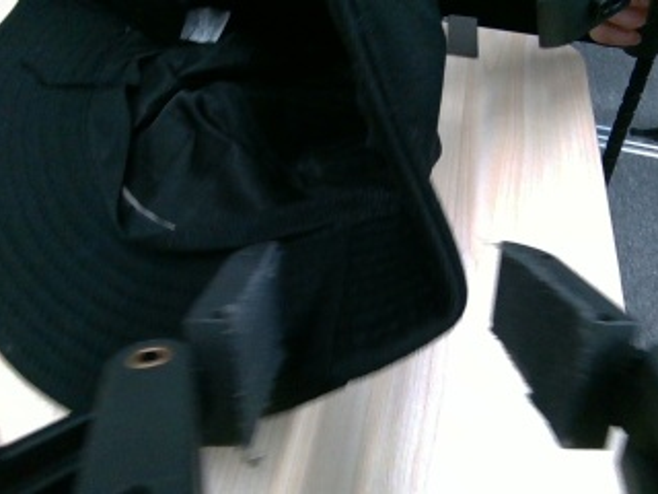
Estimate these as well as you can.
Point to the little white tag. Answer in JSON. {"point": [204, 23]}
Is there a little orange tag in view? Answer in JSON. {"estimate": false}
